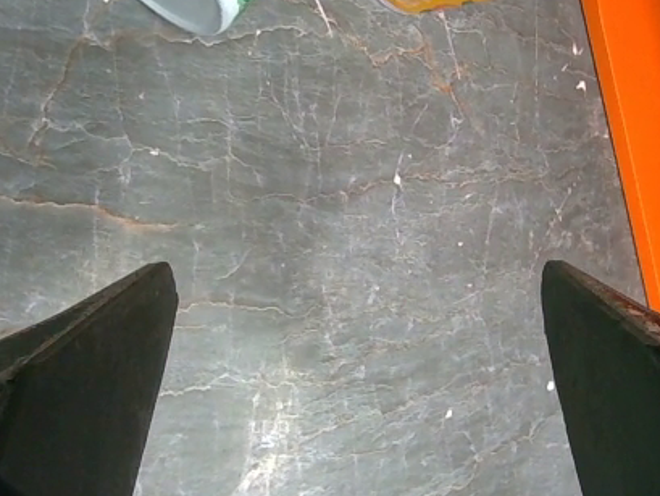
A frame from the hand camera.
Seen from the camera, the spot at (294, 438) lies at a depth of 30.1 centimeters.
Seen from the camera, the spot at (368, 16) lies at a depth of 30.1 centimeters.
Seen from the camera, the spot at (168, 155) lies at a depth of 25.1 centimeters.
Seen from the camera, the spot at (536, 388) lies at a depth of 41.0 centimeters.
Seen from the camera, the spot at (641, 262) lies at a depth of 47.4 centimeters.
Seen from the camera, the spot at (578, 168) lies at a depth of 41.7 centimeters.
